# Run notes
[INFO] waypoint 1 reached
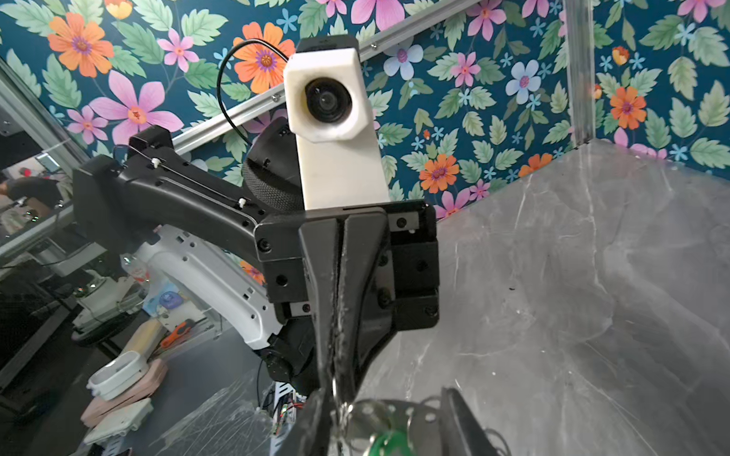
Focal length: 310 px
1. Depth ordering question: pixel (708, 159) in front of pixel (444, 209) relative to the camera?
yes
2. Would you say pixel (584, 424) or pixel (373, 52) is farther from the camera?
It would be pixel (373, 52).
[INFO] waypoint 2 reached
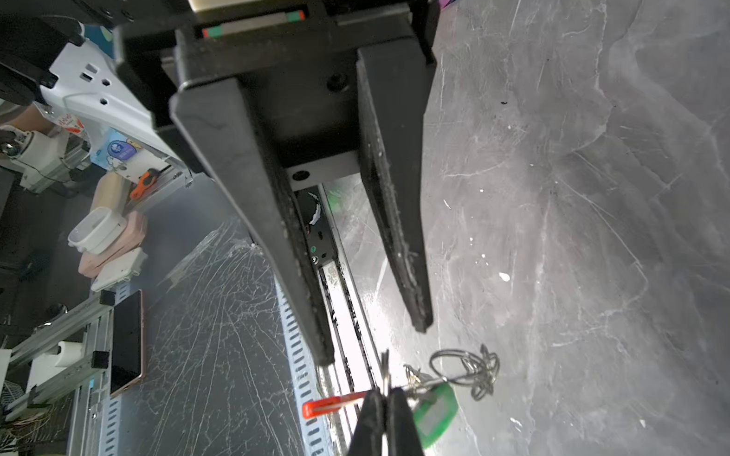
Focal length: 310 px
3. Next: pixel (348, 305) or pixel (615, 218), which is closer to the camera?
Pixel (615, 218).
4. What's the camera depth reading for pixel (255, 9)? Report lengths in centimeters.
The camera is 9.4 cm from pixel (255, 9).
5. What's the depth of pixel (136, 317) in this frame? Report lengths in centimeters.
Looks like 62.1 cm.
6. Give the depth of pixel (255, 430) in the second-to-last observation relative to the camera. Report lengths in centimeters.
About 52.4 cm.
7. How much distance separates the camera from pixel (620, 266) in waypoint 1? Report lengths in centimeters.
The camera is 45.7 cm from pixel (620, 266) in waypoint 1.
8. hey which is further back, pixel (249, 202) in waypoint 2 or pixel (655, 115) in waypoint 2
I think pixel (655, 115) in waypoint 2.
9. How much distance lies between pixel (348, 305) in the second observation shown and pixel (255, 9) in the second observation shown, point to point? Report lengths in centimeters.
I get 39.9 cm.
